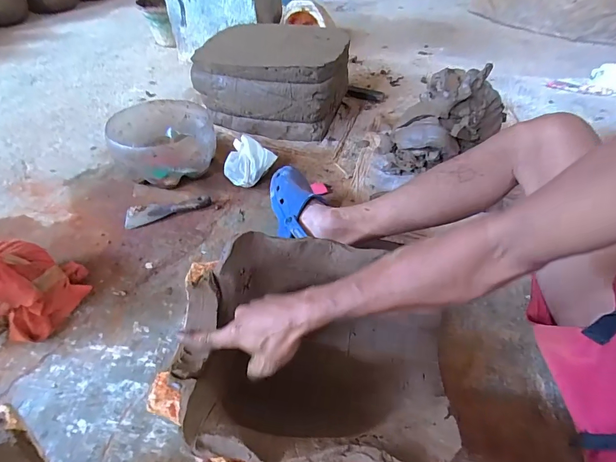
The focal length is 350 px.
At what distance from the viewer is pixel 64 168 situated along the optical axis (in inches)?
35.72

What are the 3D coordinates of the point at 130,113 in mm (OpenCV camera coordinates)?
(-451, -300, 896)

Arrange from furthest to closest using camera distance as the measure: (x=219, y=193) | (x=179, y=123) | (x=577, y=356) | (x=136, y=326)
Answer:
(x=179, y=123), (x=219, y=193), (x=136, y=326), (x=577, y=356)

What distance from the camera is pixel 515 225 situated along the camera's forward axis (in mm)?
333

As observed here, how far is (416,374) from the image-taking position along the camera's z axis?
18.91 inches

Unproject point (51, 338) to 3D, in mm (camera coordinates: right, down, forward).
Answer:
(-421, 177, 579)

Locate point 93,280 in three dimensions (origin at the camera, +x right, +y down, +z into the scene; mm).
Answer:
(-400, 92, 657)

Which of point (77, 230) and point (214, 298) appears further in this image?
point (77, 230)

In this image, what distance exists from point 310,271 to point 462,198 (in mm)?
286

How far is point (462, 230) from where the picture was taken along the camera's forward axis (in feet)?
1.239

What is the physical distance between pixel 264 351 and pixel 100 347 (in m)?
0.329

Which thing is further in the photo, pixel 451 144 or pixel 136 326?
pixel 451 144

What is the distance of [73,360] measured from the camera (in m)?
0.554

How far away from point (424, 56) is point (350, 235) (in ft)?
3.918

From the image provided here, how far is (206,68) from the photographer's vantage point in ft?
3.073

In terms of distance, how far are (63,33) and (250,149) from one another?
1604 mm

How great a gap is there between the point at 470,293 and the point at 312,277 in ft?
0.726

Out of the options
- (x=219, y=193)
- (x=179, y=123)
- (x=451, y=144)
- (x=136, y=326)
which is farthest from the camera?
(x=179, y=123)

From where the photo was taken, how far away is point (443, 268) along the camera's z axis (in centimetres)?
37.5

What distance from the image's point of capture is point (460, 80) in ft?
2.420

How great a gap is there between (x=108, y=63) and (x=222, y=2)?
553 millimetres

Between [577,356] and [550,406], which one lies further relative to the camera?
[550,406]

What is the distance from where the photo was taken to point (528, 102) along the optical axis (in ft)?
3.873
